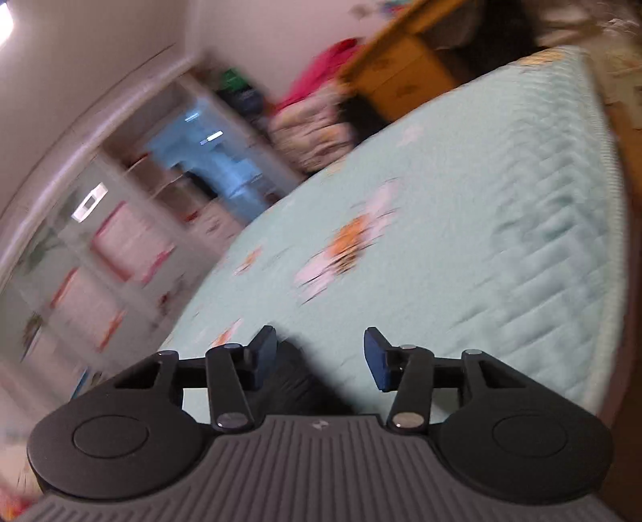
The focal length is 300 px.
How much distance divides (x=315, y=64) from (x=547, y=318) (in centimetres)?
158.4

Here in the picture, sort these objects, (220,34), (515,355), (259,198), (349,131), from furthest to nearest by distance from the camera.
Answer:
(259,198) > (220,34) > (349,131) > (515,355)

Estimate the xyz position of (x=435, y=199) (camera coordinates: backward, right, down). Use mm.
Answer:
(-241, 96, -55)

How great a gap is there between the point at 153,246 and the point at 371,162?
2.200m

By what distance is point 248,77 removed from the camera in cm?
210.9

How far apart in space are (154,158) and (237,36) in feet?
4.677

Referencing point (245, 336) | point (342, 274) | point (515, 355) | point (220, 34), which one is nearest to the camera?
point (515, 355)

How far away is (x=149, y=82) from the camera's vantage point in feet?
6.724

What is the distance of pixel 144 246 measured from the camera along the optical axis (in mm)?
2093

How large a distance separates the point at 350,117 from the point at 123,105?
2200mm

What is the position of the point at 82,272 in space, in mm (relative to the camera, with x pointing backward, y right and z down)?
(-1830, -1958, 75)

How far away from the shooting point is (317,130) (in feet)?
4.258

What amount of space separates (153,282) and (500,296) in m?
2.473

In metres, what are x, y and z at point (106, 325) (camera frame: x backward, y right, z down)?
(-1.914, -1.759, 0.507)

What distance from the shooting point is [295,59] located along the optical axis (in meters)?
1.700

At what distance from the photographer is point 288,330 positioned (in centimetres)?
28.6

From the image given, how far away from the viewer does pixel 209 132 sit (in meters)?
2.803

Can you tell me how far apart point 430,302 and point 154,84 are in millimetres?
3021

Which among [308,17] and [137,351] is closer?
[308,17]

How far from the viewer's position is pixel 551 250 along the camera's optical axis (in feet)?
0.378

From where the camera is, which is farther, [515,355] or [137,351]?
[137,351]

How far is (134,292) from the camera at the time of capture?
2.044 m

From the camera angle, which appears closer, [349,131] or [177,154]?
[349,131]
